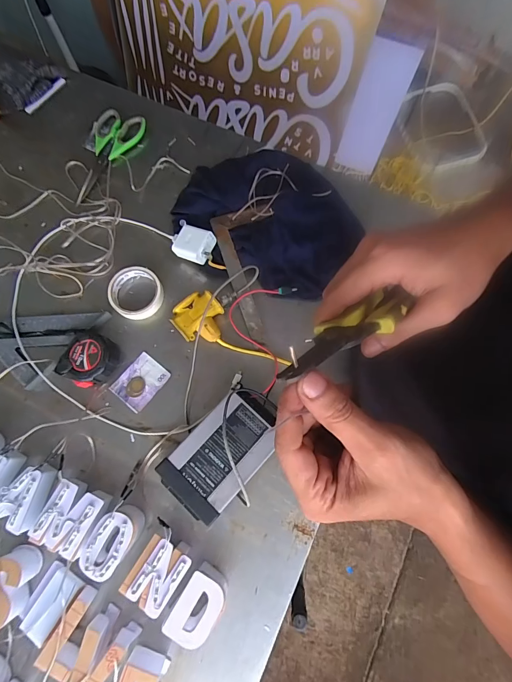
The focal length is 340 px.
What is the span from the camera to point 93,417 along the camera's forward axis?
55.6 cm

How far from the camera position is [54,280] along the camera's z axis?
61.2 centimetres

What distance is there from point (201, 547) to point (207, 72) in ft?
5.168

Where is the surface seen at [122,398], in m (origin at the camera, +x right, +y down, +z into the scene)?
(-0.222, 0.095, 0.570)

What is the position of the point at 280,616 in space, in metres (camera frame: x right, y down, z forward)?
(0.035, 0.396, 0.494)

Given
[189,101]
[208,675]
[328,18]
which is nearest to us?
[208,675]

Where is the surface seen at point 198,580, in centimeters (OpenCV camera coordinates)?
(-7.7, 32.4, 46.4)

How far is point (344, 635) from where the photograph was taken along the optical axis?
3.699 ft

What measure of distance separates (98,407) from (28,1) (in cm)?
195.2

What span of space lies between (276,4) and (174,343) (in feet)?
3.933

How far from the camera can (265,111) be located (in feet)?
4.324

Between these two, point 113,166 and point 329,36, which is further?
point 329,36

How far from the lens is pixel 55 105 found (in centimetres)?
74.0

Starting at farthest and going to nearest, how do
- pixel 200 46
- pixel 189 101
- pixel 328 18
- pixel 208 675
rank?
1. pixel 189 101
2. pixel 200 46
3. pixel 328 18
4. pixel 208 675

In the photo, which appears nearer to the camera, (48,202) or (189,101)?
(48,202)

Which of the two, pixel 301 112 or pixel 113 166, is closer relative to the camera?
pixel 113 166

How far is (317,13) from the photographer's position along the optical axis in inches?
41.58

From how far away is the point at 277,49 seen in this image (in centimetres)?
119.0

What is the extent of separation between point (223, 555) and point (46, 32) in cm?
224.6

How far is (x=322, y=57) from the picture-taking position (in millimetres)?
1104

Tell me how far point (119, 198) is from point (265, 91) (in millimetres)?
934

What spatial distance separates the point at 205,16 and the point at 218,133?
2.895 feet

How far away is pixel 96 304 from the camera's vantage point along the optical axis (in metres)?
0.621
